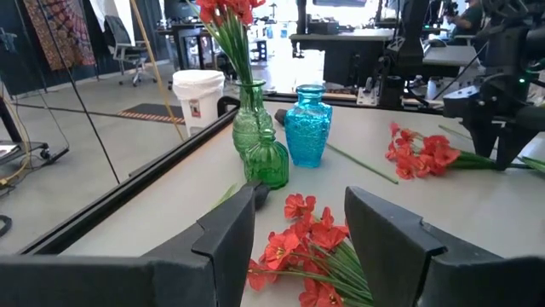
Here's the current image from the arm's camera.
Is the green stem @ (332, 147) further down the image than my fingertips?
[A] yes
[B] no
B
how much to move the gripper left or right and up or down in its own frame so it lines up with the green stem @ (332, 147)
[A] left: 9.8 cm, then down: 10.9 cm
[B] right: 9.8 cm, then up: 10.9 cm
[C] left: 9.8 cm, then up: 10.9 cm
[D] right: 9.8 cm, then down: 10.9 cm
D
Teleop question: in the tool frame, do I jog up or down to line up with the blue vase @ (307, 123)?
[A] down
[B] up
A
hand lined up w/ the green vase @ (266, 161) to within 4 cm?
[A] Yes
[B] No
B
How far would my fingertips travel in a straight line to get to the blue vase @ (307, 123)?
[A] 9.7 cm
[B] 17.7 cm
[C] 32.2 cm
C
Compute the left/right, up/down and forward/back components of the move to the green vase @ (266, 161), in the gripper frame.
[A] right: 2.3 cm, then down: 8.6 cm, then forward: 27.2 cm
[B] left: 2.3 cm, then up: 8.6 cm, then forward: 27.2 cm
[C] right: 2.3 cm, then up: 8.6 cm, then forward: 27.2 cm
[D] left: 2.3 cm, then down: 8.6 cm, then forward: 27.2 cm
D
